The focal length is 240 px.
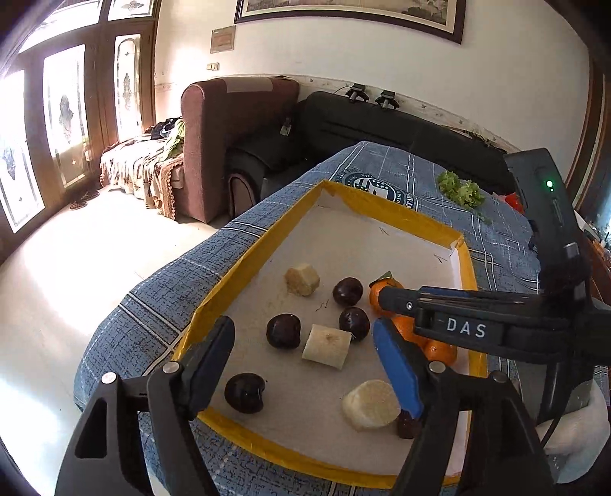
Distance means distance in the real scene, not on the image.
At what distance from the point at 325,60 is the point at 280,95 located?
510mm

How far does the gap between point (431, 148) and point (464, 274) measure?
135.4cm

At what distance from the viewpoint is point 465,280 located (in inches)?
9.34

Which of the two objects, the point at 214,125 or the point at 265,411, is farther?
the point at 214,125

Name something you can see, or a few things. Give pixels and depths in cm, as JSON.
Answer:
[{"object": "pale banana chunk", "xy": [327, 346], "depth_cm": 15.5}, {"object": "shallow yellow-rimmed tray", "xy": [214, 301], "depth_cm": 16.1}, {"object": "dark plum", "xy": [283, 331], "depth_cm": 16.7}]

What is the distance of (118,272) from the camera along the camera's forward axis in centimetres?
106.9

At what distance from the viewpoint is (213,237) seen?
0.263m

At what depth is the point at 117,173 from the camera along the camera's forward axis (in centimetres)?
151.2

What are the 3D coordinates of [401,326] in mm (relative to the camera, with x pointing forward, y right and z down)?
(179, 81, 58)

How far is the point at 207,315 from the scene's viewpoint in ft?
0.505

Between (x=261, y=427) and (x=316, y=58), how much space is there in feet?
6.734

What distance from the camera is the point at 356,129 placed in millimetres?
1345

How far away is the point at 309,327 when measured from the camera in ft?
0.639

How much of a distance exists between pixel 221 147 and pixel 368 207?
3.804 ft

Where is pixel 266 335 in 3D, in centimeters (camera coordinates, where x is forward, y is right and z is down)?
(17.0, -2.9, 6.0)

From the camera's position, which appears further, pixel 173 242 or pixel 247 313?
pixel 173 242

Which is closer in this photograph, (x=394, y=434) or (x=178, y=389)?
(x=178, y=389)

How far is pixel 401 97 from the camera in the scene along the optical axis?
4.219ft
